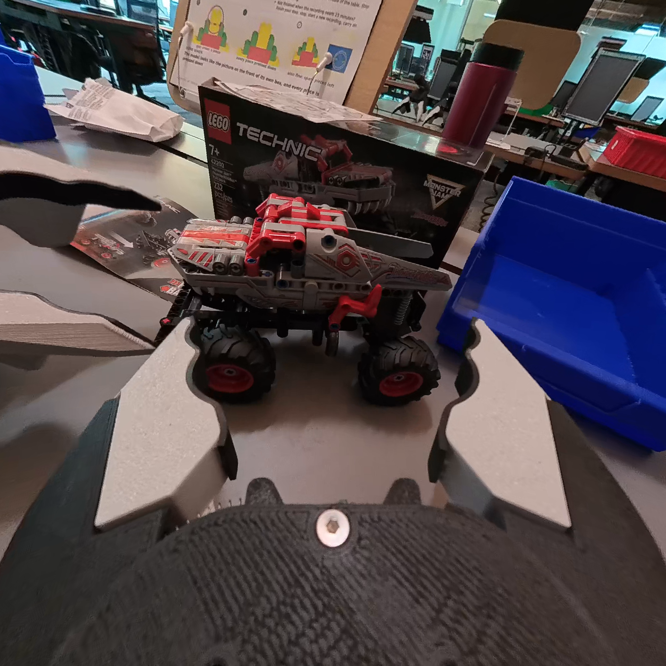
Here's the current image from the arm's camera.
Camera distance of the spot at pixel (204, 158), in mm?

Roughly 528 mm from the viewpoint.

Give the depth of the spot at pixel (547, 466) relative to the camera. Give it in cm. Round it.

Maybe 6 cm.

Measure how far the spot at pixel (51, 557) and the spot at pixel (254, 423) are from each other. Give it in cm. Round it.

I get 14 cm.

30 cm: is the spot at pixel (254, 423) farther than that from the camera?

No.

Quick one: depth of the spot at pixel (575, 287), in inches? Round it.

About 16 in from the camera.

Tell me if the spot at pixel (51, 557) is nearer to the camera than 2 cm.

No.

